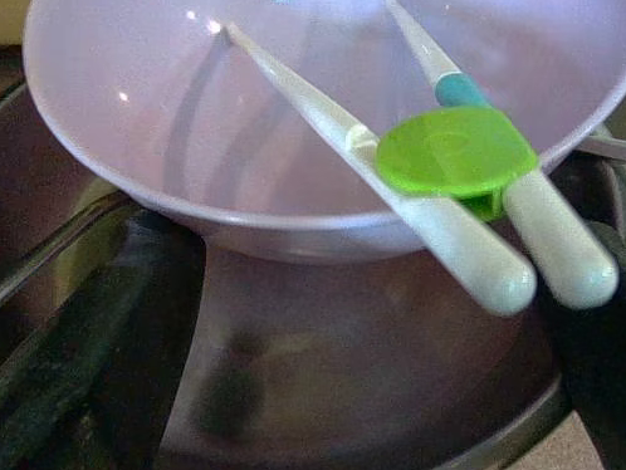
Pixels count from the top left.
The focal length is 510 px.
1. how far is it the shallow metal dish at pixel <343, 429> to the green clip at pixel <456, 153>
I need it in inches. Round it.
3in.
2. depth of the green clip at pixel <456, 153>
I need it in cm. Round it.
7cm.
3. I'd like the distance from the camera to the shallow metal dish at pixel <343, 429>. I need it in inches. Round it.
4in.
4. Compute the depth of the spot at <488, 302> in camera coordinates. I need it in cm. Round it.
6cm.
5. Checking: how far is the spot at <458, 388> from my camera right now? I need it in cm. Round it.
10cm.
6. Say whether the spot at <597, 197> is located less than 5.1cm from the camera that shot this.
No.
